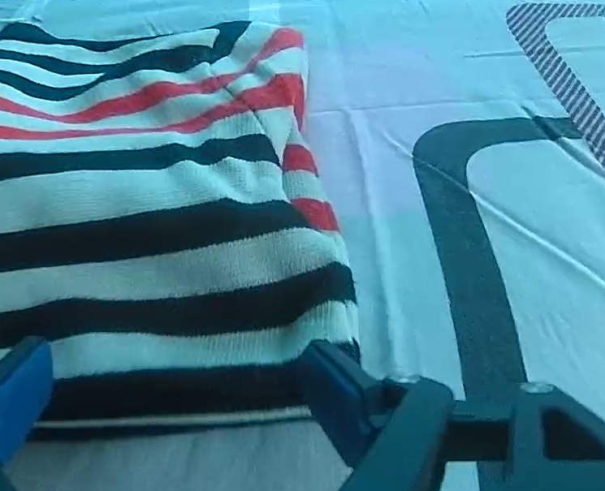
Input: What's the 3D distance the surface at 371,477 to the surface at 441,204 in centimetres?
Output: 23.0 centimetres
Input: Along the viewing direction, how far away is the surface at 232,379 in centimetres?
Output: 18.9 centimetres
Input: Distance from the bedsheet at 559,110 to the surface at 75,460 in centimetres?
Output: 31.3 centimetres
